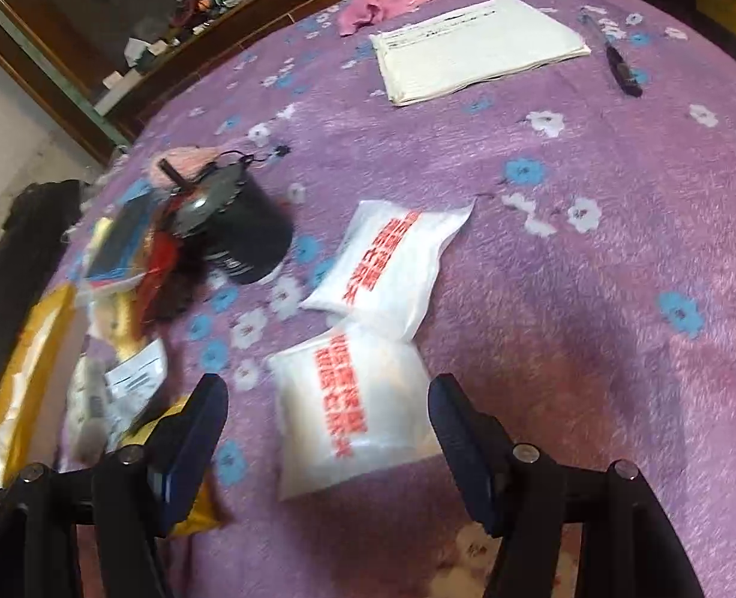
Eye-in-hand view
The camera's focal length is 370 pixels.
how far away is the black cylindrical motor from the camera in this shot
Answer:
0.193 m, roughly.
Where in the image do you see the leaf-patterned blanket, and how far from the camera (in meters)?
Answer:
There isn't a leaf-patterned blanket in this view.
